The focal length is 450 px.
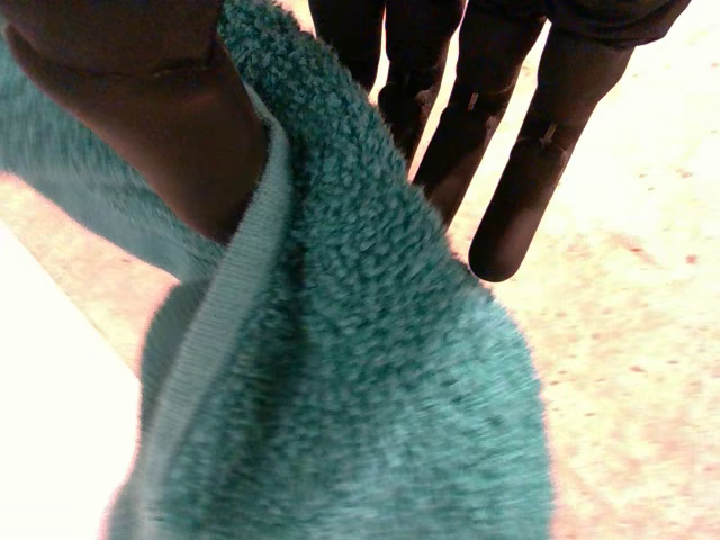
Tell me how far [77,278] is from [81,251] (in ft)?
0.136

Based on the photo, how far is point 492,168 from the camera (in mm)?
605

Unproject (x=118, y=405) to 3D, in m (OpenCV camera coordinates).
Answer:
(-0.282, 0.165, 0.522)

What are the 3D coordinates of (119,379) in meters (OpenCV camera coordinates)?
(-0.308, 0.148, 0.573)

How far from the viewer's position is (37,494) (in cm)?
34.1

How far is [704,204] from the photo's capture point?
0.544m

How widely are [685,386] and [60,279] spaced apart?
84.8 cm

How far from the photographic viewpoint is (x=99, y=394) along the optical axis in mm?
512

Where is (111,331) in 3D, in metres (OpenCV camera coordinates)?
(-0.348, 0.093, 0.629)

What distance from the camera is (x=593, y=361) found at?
0.528m

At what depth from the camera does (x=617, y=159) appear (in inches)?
22.60

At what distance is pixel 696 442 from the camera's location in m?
0.495

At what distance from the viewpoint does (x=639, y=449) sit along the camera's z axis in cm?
50.2

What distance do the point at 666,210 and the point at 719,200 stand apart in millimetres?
62

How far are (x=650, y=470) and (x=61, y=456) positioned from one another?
0.608 metres

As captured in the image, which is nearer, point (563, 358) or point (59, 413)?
point (59, 413)

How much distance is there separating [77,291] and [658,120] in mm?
844

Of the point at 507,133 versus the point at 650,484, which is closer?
the point at 650,484

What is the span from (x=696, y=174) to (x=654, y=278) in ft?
0.480

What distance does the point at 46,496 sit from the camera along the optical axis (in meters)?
0.345

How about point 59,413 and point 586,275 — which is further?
point 586,275
